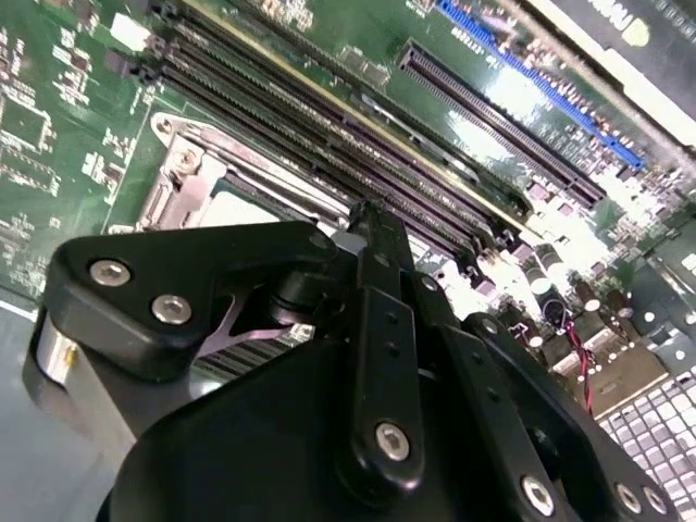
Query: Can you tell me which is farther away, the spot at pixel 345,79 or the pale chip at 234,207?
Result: pale chip at 234,207
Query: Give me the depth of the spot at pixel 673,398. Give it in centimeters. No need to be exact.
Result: 24
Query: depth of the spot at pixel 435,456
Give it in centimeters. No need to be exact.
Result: 7
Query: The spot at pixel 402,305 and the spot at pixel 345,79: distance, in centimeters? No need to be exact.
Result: 9
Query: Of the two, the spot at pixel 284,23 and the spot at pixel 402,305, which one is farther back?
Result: spot at pixel 284,23
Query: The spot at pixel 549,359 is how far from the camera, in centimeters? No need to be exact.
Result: 20
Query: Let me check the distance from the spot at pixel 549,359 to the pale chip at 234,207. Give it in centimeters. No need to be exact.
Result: 16
